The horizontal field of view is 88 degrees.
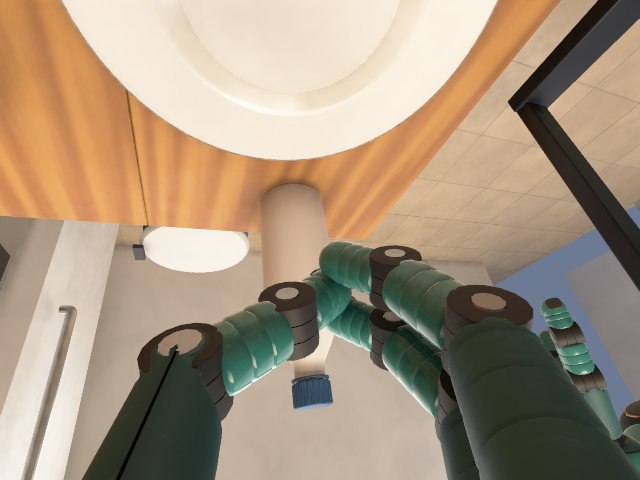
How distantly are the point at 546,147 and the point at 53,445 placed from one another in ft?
4.989

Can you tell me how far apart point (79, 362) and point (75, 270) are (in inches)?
15.12

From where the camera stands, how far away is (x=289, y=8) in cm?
20.3

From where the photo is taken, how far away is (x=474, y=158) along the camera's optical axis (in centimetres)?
171.1

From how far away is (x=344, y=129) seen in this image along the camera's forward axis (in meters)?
0.274

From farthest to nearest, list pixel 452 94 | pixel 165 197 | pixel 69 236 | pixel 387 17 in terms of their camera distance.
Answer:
pixel 69 236 → pixel 165 197 → pixel 452 94 → pixel 387 17

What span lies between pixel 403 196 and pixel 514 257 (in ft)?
5.343

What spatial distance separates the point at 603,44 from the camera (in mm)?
242

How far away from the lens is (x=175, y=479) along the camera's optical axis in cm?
5.3

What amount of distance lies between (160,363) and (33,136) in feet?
0.940

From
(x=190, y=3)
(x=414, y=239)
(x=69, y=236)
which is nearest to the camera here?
(x=190, y=3)

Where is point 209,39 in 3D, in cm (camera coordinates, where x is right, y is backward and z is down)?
(-7.1, -21.2, -12.9)

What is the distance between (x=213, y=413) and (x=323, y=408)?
1.960 meters

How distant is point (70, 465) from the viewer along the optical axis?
1372mm

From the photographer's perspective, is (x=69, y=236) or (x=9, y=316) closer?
(x=9, y=316)

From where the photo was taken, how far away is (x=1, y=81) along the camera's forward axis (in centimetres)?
22.1

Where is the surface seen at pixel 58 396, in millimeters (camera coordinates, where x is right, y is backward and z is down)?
(-865, -1088, 518)

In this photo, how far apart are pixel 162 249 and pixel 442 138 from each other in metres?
1.019

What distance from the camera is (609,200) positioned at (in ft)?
0.745

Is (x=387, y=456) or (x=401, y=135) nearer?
(x=401, y=135)

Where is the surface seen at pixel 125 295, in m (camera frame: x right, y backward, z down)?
(-1.061, -1.794, 0.303)

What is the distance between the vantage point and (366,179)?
0.358 metres

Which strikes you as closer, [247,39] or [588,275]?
[247,39]
